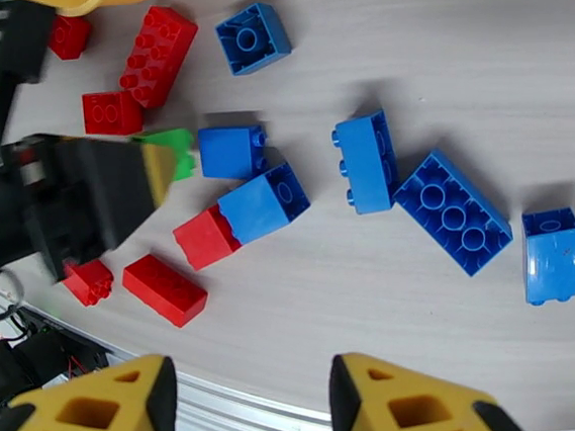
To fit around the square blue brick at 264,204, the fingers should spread 31 mm.
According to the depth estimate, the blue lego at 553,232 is 165 mm from the camera.
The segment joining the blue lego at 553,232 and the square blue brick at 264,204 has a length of 158 mm.
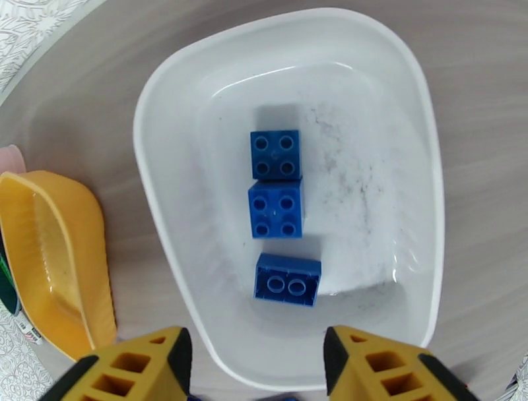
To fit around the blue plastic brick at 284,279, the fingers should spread 46 mm.
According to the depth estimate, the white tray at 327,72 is 169 mm from the camera.
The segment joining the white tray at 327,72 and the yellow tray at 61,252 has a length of 347 mm.
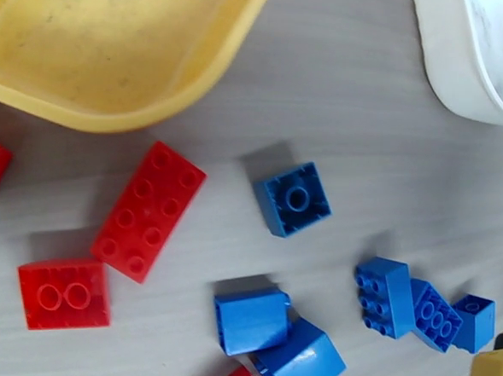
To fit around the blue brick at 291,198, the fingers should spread 36 mm.
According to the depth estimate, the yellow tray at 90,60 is 149 mm from the camera.
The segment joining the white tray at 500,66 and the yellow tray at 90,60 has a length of 373 mm.
